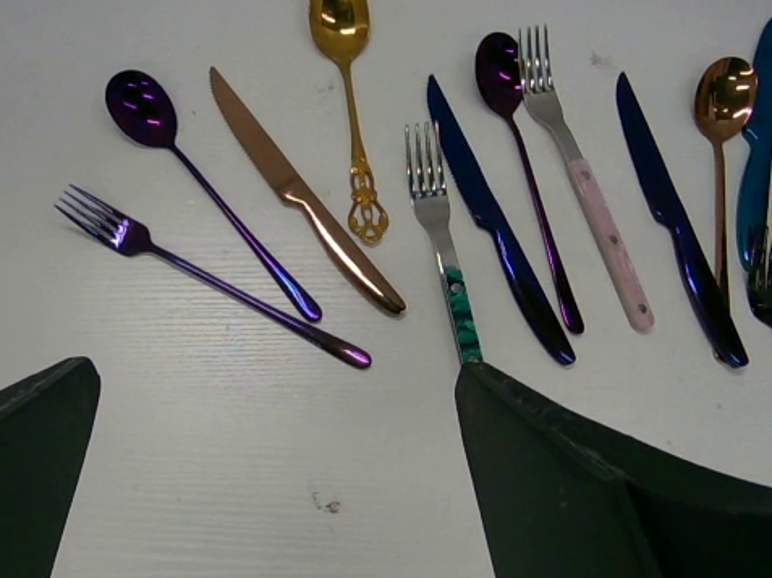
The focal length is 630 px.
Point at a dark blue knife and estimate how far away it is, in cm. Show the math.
Location: (479, 201)
Edges: (427, 96), (564, 364)
Apparent span = sqrt((564 - 427)**2 + (364 - 96)**2) = 301 px
Real span ~ 19.8 cm
Distance = focal length * real span / apparent span = 630 * 19.8 / 301 = 41.4 cm
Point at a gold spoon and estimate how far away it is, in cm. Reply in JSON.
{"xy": [340, 17], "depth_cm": 42.7}
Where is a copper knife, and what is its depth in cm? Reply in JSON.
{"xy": [271, 162], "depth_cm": 41.2}
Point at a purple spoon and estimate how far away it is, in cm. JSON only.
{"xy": [138, 104], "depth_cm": 40.4}
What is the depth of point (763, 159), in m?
0.415
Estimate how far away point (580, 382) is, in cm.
37.0
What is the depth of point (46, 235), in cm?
39.9
